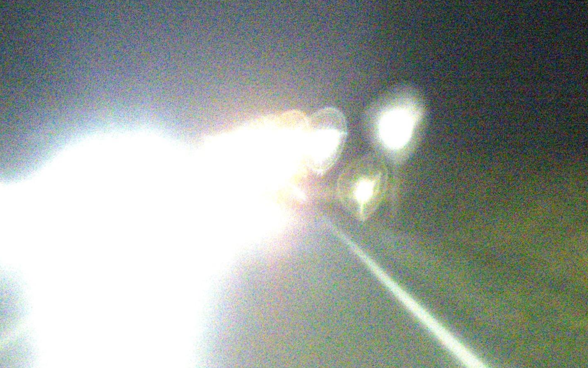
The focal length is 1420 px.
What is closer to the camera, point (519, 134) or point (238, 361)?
point (238, 361)

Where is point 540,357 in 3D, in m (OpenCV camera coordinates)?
(1.98, 1.38, 11.46)

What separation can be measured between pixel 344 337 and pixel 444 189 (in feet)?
79.6

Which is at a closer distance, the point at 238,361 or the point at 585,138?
the point at 238,361

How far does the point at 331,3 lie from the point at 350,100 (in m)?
2.49

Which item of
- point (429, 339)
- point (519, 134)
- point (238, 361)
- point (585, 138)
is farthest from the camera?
point (519, 134)

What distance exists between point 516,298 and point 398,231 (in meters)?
20.1

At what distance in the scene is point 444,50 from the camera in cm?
3589

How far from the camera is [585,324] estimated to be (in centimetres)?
1369

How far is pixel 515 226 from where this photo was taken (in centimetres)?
3029

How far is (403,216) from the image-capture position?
3616 centimetres

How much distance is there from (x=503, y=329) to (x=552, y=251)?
13336 mm

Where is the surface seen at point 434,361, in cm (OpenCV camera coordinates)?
(108, 134, 1085)

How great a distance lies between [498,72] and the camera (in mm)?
35752

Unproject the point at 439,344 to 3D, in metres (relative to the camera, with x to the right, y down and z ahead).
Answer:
(1.21, 1.33, 11.86)

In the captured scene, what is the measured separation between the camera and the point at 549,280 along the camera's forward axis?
20267 mm

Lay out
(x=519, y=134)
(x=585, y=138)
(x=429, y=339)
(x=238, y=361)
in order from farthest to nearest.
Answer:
(x=519, y=134) > (x=585, y=138) > (x=429, y=339) > (x=238, y=361)

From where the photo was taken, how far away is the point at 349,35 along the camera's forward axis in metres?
36.1

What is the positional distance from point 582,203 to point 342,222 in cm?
940

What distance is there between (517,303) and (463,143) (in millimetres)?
20342

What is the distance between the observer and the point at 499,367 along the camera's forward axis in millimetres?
10357

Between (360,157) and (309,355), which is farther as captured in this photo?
(360,157)

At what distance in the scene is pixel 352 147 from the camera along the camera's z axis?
119ft
